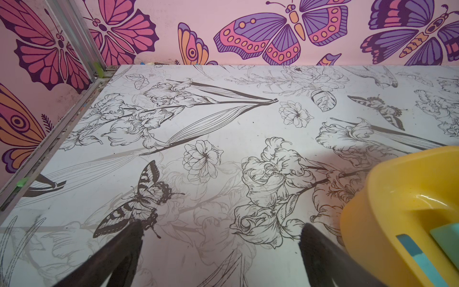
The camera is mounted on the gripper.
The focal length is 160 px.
- How far sideways must you move the gripper to be aligned with the yellow tray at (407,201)? Use a full sentence.
- The sideways correction needed to align the end effector with the yellow tray is 0.206 meters to the right.
- From the camera, how far is the yellow tray? Use a full sentence.
- By my estimate, the yellow tray is 0.181 meters from the camera.
